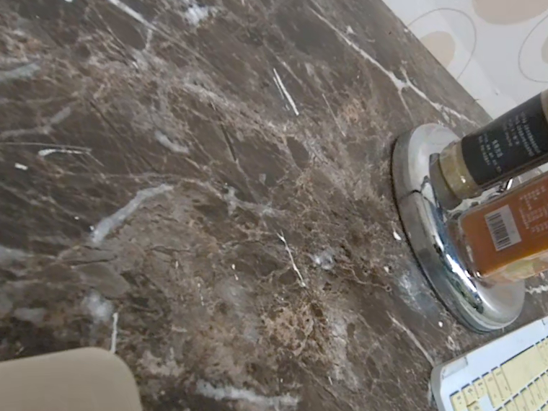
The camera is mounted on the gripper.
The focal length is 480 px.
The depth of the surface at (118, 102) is 181 millimeters.
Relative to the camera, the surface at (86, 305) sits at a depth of 139 millimeters.
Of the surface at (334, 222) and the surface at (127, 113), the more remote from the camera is the surface at (334, 222).
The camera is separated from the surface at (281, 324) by 193 millimeters.
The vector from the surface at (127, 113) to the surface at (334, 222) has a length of 117 millimeters.
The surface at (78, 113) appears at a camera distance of 167 millimeters.
